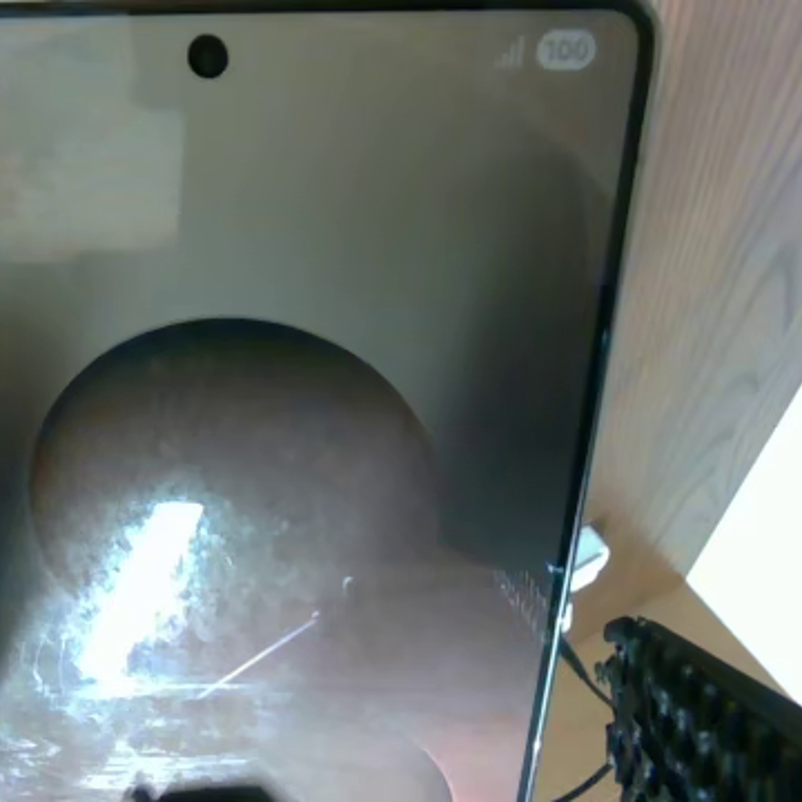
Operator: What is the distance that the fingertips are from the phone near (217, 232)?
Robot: about 5.7cm
